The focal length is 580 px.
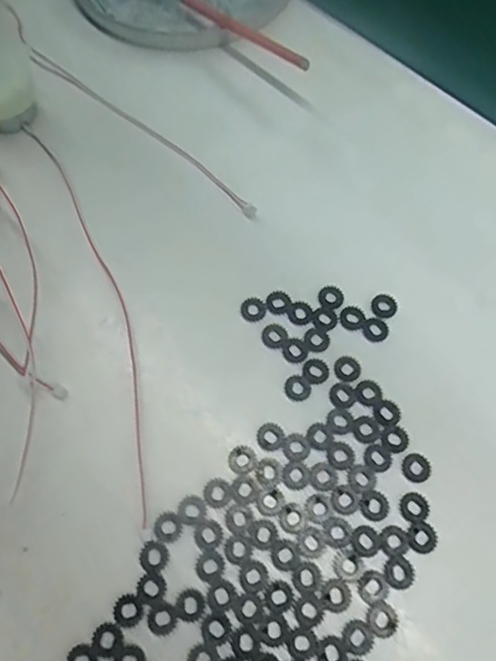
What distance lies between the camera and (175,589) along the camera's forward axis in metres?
0.20

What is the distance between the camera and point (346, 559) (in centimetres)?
21.0

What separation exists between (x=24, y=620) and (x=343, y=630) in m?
0.11

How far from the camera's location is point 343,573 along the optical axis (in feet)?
0.68

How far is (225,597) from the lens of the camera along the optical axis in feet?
0.67

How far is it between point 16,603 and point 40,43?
293 mm

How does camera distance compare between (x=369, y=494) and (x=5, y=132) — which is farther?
(x=5, y=132)

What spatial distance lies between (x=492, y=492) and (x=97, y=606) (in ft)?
0.49

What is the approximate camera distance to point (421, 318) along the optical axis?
0.25 meters

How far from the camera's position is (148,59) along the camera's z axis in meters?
0.30

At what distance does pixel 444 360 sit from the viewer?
0.24 m

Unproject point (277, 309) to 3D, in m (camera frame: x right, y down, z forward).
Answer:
(0.012, -0.009, 0.244)

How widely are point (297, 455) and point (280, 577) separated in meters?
0.04

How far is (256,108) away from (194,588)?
0.22 m

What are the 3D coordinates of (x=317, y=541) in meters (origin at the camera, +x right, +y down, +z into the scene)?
(0.025, 0.076, 0.212)

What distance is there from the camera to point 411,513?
0.711 feet

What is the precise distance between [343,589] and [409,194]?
0.17m

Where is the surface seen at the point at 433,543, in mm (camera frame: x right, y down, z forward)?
(66, 76, 214)

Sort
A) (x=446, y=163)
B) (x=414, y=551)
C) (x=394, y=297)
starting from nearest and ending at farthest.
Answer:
(x=414, y=551)
(x=394, y=297)
(x=446, y=163)

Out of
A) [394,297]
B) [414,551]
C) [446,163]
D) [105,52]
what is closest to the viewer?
[414,551]

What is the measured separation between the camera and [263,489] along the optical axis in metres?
0.22

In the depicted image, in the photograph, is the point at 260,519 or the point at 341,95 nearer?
the point at 260,519
